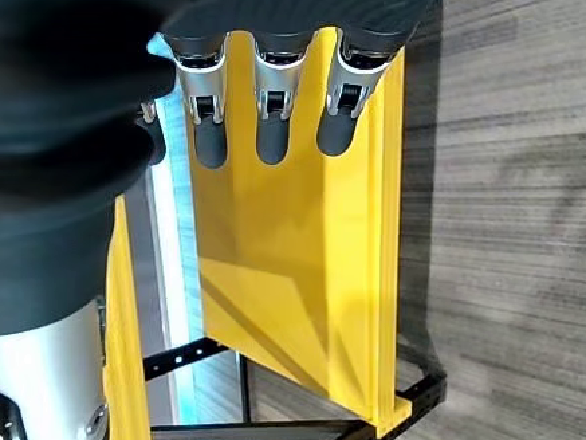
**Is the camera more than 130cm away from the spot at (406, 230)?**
No

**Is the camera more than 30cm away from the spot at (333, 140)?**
No

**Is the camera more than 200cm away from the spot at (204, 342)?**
No

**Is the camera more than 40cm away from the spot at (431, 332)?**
Yes

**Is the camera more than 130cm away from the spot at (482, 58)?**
No

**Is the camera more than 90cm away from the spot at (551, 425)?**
No

